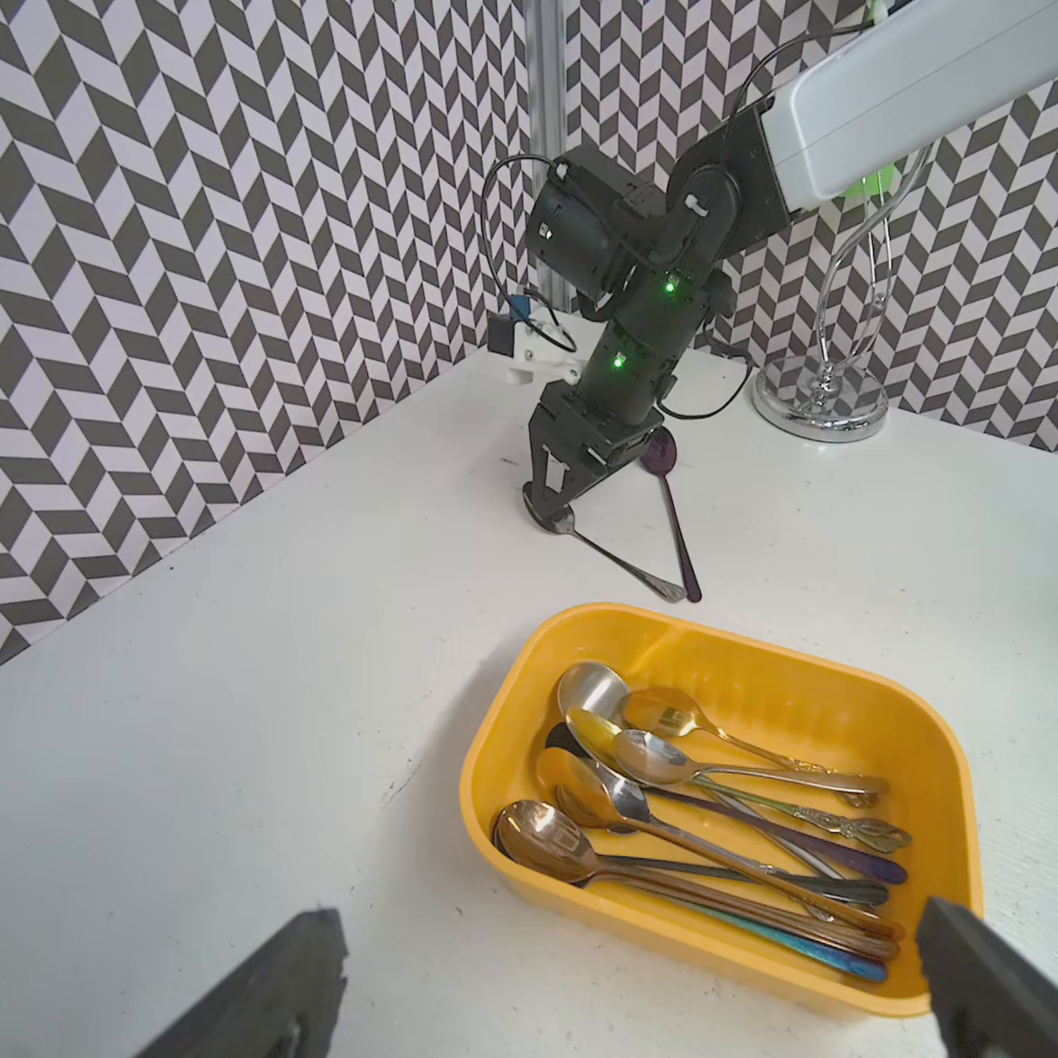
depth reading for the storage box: 14 inches
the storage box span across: 6 inches
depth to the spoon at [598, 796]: 13 inches
